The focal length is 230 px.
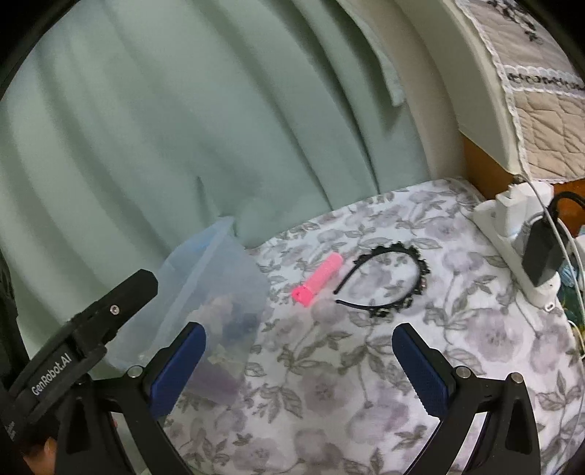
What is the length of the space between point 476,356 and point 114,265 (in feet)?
2.23

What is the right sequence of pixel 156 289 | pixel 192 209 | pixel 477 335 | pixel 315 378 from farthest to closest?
pixel 192 209 > pixel 315 378 > pixel 477 335 > pixel 156 289

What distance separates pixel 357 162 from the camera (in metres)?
0.41

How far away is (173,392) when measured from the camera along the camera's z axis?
67mm

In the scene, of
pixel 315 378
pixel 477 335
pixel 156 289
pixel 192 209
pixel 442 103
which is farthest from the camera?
pixel 192 209

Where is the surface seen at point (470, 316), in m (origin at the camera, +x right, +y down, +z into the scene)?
(0.201, 0.069, 0.196)

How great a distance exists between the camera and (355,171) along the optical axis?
43.0 centimetres

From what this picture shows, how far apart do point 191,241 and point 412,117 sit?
0.53 m

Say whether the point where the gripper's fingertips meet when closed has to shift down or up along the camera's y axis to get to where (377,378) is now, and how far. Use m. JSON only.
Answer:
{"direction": "down", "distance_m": 0.100}

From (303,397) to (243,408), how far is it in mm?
100

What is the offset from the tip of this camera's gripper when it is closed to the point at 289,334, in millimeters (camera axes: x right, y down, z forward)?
(-12, 85, 207)

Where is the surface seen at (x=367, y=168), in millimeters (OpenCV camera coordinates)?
(146, -184, 421)

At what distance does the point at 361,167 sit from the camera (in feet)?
1.38

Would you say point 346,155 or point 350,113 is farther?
point 346,155

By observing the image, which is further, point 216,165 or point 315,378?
point 216,165

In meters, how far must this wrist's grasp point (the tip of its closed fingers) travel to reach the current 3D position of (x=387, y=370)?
0.16

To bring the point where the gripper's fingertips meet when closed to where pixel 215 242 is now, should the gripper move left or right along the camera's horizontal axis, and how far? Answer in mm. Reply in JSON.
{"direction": "left", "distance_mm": 126}

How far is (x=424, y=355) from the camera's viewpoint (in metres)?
0.07

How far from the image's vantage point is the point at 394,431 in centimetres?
15.6

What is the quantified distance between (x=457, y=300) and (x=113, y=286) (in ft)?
2.18

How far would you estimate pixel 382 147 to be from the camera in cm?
38.0

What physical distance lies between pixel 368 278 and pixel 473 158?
317 millimetres

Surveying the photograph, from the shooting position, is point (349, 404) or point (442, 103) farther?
point (442, 103)

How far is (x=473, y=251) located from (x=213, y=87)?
543mm

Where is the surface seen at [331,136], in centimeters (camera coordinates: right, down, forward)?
(6.6, -22.8, 37.8)

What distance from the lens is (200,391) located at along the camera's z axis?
0.24m

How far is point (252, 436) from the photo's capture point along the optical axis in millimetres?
223
